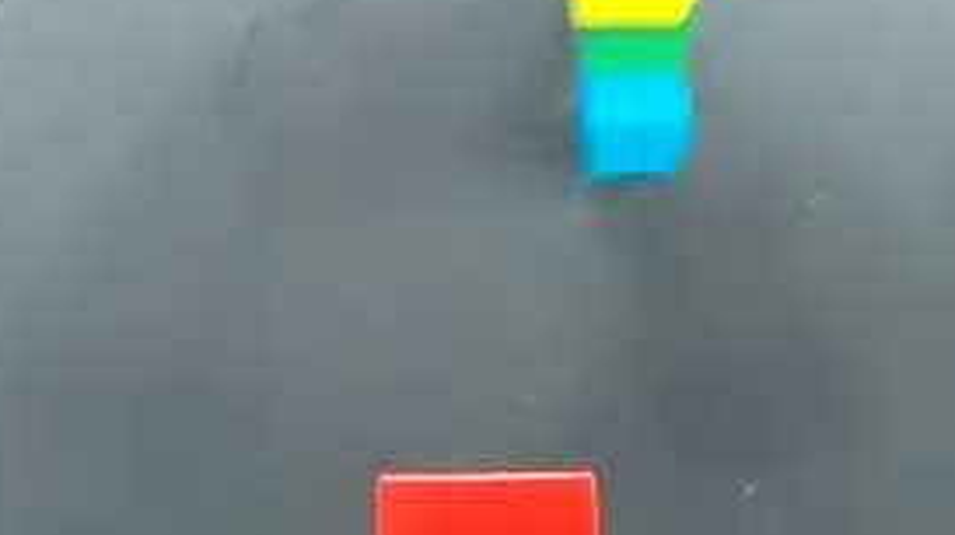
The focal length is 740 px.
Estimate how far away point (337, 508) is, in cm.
20.5
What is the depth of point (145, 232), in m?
0.246
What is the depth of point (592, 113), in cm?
21.5
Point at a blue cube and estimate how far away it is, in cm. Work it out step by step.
Position in the image: (634, 117)
Edge pixels: (582, 128), (694, 122)
Span in the image = √((694 - 582)² + (128 - 122)²) = 112 px
True span ≈ 3.5 cm
Distance from the camera = focal length · true span / span in the image = 740 · 3.5 / 112 = 23.1 cm
